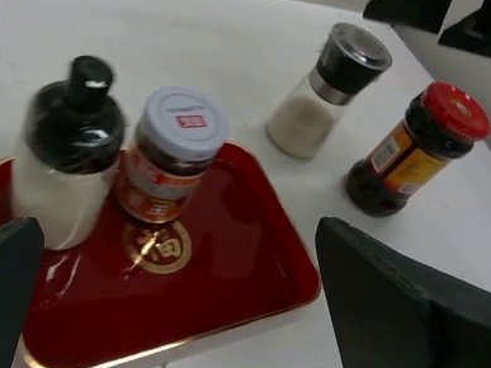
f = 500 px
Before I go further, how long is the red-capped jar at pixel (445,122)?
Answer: 14.4 cm
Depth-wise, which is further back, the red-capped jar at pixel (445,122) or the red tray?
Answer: the red-capped jar
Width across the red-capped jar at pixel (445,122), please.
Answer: 5.5 cm
